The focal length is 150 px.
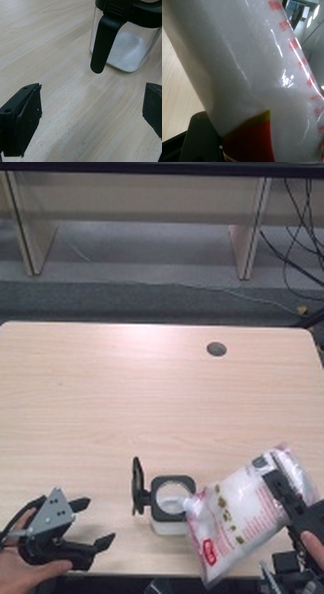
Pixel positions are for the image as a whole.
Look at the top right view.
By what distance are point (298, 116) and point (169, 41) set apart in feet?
0.909

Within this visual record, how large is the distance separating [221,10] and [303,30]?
4115mm

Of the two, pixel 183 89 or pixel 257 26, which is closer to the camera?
pixel 257 26

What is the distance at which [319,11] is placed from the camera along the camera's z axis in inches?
134.38

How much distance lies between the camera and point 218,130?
0.070 m

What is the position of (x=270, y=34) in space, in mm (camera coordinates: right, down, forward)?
(12, -20, 62)

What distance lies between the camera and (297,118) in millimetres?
66

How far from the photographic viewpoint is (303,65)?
2.66 inches

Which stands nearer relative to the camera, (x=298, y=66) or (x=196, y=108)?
(x=298, y=66)

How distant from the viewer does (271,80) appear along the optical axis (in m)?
0.065

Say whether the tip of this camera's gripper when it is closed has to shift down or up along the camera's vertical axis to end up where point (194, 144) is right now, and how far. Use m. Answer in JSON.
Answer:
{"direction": "down", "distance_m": 0.019}

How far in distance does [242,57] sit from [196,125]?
0.130 ft

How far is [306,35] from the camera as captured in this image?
366.1 centimetres

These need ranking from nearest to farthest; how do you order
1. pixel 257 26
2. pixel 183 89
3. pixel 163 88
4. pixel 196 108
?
pixel 257 26 → pixel 163 88 → pixel 183 89 → pixel 196 108

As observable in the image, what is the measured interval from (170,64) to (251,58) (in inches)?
11.01

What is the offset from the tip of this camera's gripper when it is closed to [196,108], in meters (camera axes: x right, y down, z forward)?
(-0.170, 0.086, 0.390)

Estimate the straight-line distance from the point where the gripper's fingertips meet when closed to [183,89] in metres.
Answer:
0.314

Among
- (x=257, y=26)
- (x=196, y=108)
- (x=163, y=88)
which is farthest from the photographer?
(x=196, y=108)

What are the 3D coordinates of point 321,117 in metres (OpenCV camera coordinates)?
(0.037, 0.017, 0.066)

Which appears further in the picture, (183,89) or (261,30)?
(183,89)

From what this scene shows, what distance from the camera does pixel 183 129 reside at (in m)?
0.449

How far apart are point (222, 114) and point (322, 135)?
1.91 inches

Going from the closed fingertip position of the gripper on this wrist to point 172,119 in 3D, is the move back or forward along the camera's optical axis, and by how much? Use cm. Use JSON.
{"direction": "forward", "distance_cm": 25.7}

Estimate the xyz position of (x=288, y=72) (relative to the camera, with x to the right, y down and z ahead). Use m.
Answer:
(0.021, -0.004, 0.065)

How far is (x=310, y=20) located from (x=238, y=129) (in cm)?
416.7

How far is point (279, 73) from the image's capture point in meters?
0.065

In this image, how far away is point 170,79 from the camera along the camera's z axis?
315mm
